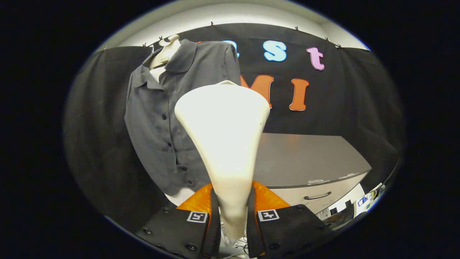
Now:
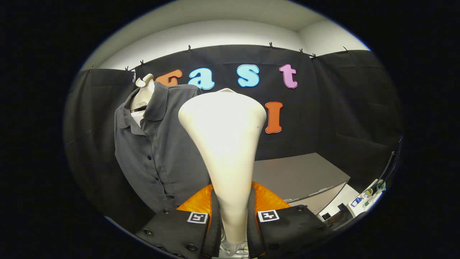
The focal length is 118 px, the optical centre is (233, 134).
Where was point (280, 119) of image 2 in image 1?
[305, 98]
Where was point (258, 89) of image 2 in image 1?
[285, 64]
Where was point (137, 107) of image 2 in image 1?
[157, 64]
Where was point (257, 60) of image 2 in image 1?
[284, 39]
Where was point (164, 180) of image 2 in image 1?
[178, 146]
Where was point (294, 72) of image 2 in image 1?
[321, 55]
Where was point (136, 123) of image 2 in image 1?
[155, 79]
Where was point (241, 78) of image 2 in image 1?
[268, 52]
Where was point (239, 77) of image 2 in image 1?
[265, 51]
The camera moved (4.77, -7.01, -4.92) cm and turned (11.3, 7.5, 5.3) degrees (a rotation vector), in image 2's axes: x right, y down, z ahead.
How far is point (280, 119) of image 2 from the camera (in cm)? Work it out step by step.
Same point in image 1: (305, 98)
Lens distortion: too large to triangulate
Depth ≈ 106.2 cm
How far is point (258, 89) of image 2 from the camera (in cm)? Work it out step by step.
Same point in image 1: (285, 64)
Lens distortion: too large to triangulate
Depth ≈ 96.0 cm
